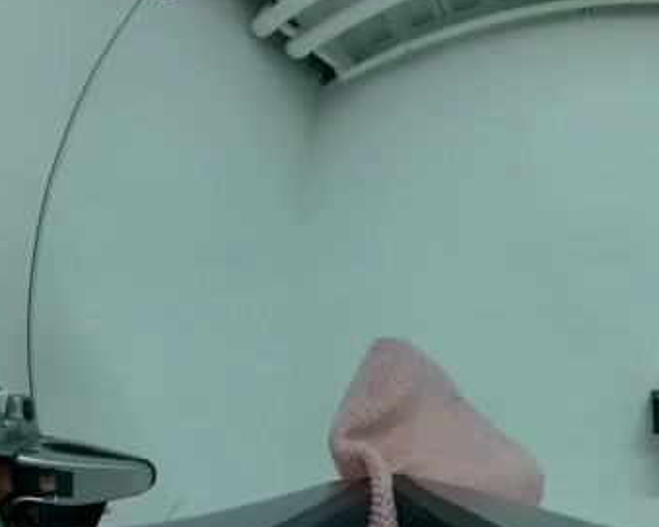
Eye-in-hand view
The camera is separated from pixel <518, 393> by 54.3 cm.
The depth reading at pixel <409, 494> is 7.2 cm.
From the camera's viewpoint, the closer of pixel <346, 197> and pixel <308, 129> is pixel <346, 197>.
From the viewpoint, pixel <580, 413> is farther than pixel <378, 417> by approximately 33.4 cm.
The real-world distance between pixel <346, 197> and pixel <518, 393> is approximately 86.3 cm.
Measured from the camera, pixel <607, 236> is 53.7 cm away.
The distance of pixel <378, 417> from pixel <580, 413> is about 66.9 cm.
